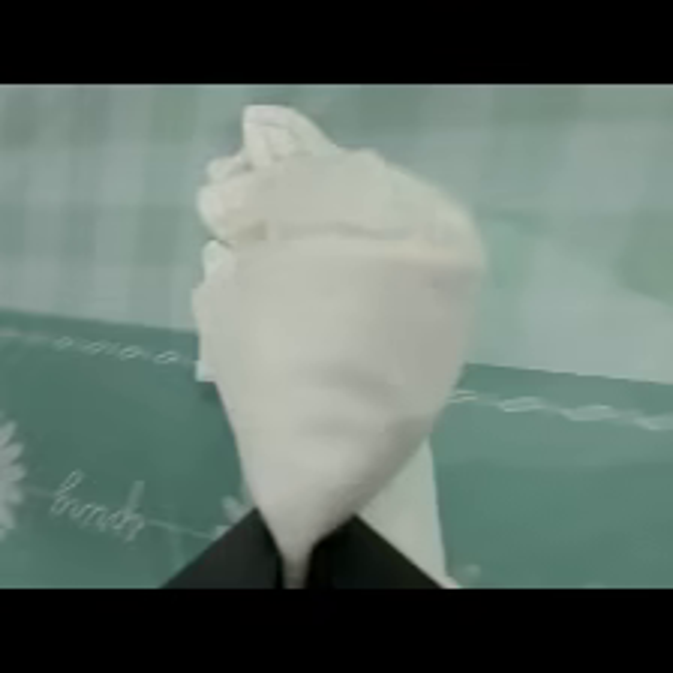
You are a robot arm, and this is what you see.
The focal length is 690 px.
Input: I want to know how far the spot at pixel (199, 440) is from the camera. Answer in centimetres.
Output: It's 46.0 centimetres away.
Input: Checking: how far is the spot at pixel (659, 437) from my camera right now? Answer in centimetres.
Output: I'd estimate 32.3 centimetres.
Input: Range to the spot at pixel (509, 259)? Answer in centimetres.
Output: About 34.5 centimetres from the camera.
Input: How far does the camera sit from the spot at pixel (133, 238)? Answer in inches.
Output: Approximately 18.7 inches.
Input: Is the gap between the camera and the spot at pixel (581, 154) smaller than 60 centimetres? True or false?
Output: True
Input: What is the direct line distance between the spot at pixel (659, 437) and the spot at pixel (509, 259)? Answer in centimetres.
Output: About 10.9 centimetres.
